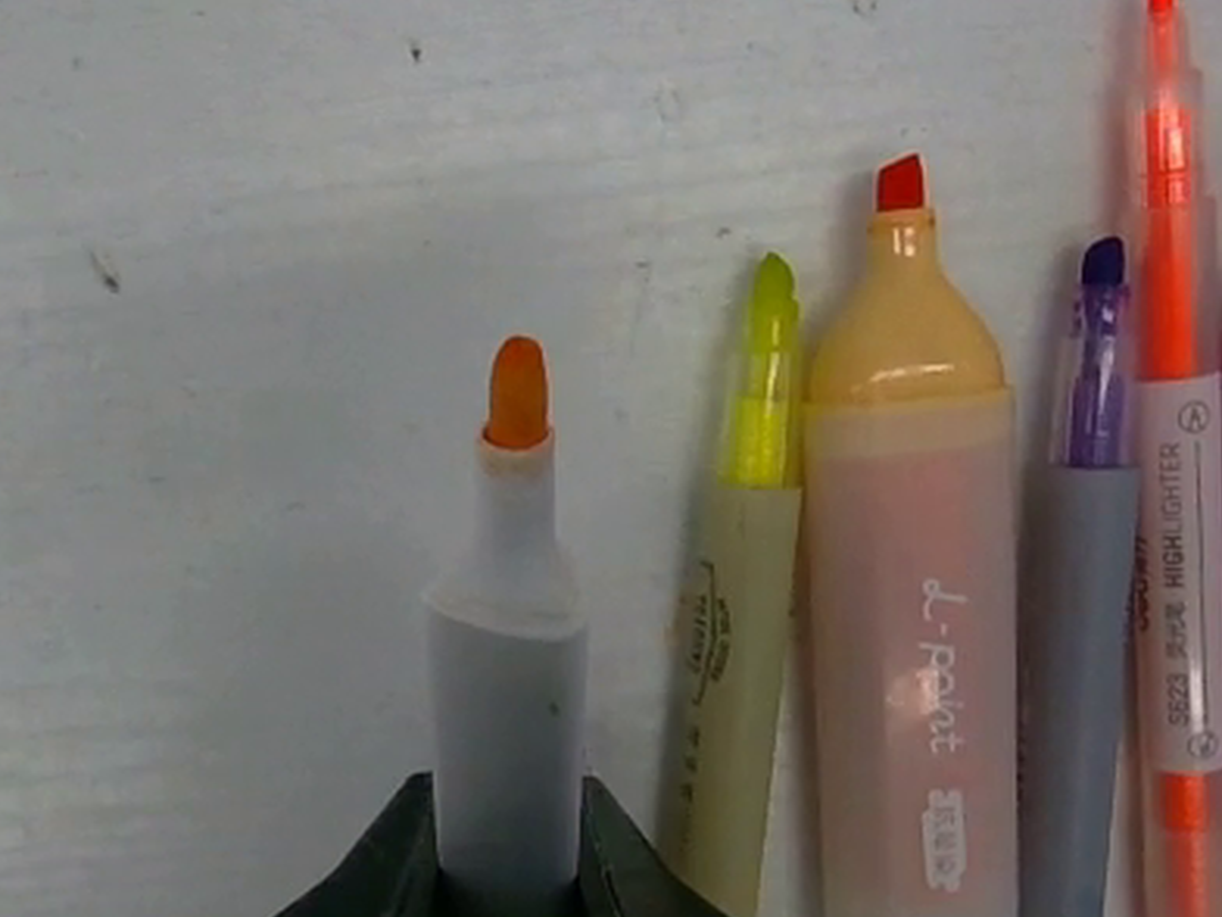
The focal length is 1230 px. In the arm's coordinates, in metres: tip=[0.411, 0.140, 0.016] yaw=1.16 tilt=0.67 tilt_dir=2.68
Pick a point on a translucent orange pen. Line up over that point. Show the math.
Translucent orange pen: at (1183, 534)
Going straight down, the gripper lands at: (505, 756)
Error right in the image ≈ 0.080 m
Error up in the image ≈ 0.027 m
Image right, in the arm's axes = (cos(yaw), sin(yaw)) = (cos(1.16), sin(1.16)) = (0.399, 0.917)
Image up, in the arm's axes = (-sin(yaw), cos(yaw)) = (-0.917, 0.399)
Move = error right × image right + error up × image up = 0.080 × (0.399, 0.917) + 0.027 × (-0.917, 0.399) = (0.007, 0.084) m
Target = tip + move = (0.411, 0.140) + (0.007, 0.084) = (0.418, 0.224) m
Length of the move = √(0.007² + 0.084²) = 0.084 m
Lined up before moving (within 0.02 m)? 0.084 ≥ 0.02, so no
